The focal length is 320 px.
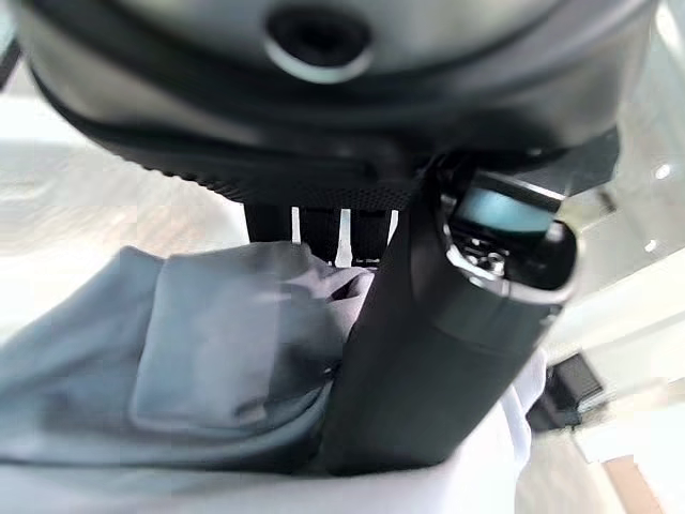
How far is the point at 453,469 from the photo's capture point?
0.256 ft

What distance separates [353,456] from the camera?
0.262ft

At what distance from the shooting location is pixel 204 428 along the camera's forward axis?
0.271 ft

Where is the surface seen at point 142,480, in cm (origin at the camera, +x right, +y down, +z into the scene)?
(-4.8, 4.7, 7.2)

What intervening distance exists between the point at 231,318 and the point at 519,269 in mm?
76

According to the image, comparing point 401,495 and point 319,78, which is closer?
point 319,78

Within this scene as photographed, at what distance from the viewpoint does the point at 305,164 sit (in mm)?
58

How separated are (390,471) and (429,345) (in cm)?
4.0

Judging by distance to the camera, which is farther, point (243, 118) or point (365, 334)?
point (365, 334)

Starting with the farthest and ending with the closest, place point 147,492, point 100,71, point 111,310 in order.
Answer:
point 111,310 → point 147,492 → point 100,71

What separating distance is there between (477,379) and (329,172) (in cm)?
4.9

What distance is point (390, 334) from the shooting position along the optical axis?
0.067 meters

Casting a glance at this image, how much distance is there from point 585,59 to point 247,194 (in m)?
0.070

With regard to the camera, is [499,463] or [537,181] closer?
[537,181]

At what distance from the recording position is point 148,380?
8.8 centimetres

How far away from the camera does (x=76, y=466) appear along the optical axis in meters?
0.078

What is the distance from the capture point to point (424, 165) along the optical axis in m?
0.063

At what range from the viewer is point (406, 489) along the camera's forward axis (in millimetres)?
72

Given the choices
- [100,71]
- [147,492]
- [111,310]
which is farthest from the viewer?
[111,310]

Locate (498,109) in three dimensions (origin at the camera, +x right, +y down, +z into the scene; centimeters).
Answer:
(2.0, -2.3, 4.7)

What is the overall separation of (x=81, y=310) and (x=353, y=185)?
0.098 meters

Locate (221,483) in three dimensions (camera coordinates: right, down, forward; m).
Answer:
(-0.030, 0.046, 0.070)

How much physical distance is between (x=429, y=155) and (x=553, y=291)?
31 millimetres
